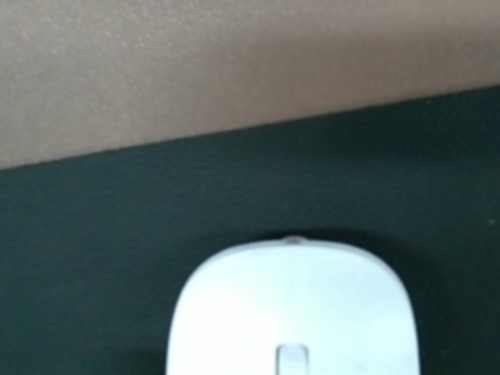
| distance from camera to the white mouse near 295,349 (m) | 0.136 |
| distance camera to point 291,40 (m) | 0.149 |
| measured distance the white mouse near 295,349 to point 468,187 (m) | 0.057 |
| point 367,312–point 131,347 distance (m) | 0.066 |
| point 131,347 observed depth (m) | 0.169 |
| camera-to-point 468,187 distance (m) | 0.149 |
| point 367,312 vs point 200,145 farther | point 200,145 |
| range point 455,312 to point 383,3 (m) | 0.078 |
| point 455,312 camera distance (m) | 0.156 |
